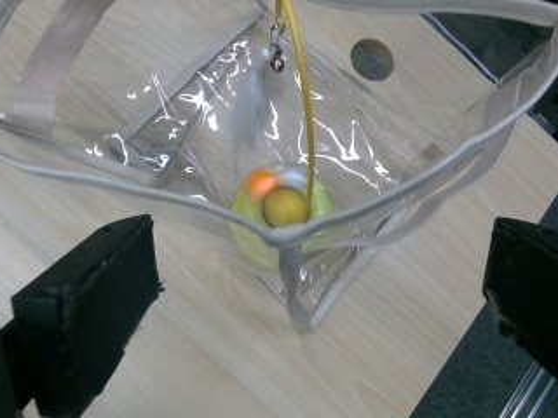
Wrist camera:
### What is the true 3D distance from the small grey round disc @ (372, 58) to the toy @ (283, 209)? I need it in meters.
My estimate is 0.213 meters.

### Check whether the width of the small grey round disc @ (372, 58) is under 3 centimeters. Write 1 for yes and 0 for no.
0

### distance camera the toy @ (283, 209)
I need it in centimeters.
It's roughly 30.3 centimeters from the lens.

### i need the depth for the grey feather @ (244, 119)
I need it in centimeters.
36.6 centimeters.

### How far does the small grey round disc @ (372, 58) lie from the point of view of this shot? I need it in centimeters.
Close to 40.5 centimeters.

